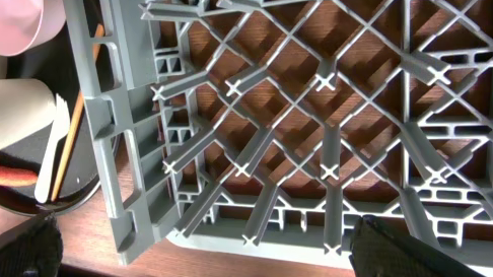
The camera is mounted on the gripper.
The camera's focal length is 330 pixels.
Compute the distance along the gripper's forward axis from the finger tips to the grey dishwasher rack @ [119, 131].
approximately 15.6 cm
gripper to the grey dishwasher rack @ [119, 131]: go left or go right?
left
